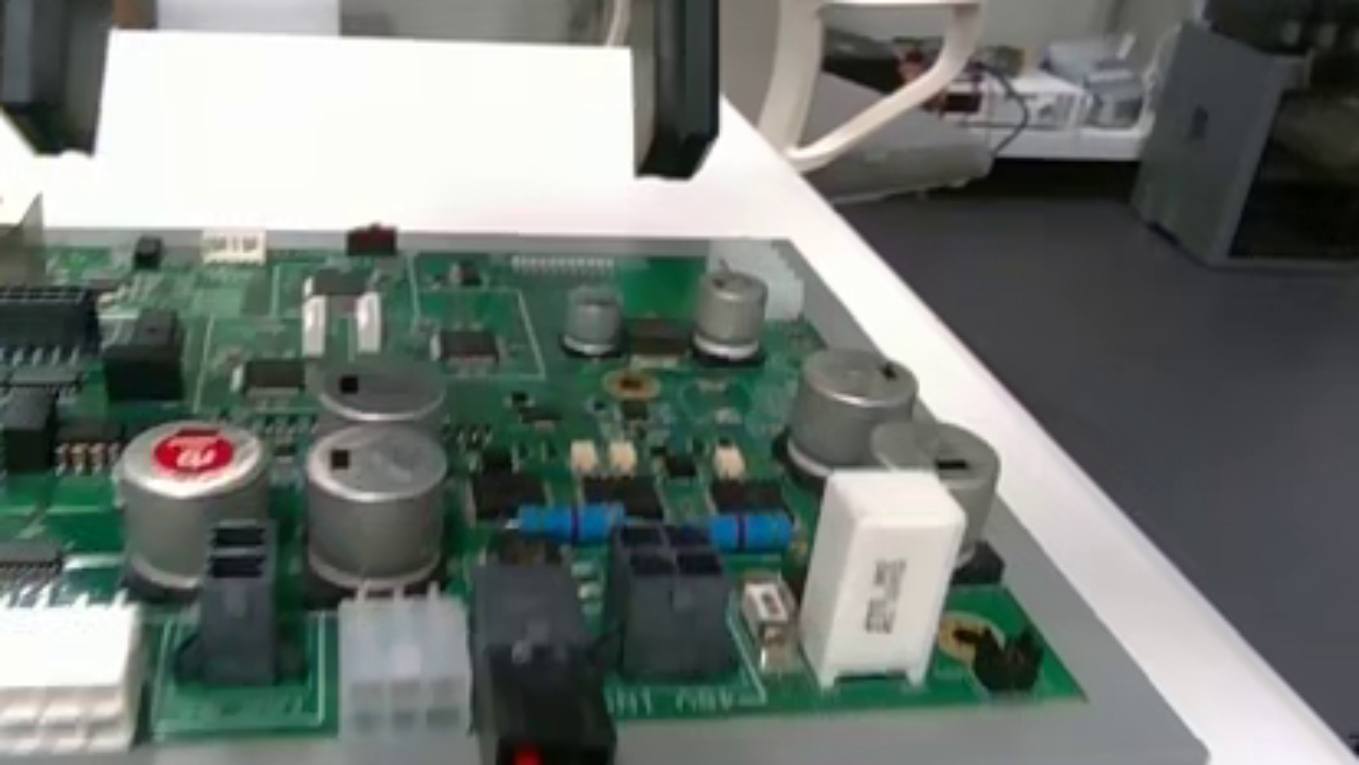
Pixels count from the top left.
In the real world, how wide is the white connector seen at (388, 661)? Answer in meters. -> Around 0.014 m, I'd say.
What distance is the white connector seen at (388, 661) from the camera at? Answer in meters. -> It's about 0.141 m away.
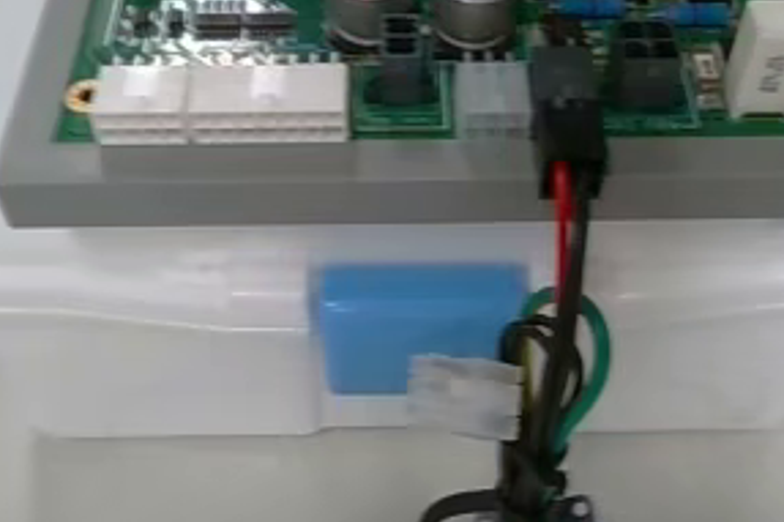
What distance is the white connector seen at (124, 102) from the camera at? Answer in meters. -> It's about 0.212 m away.
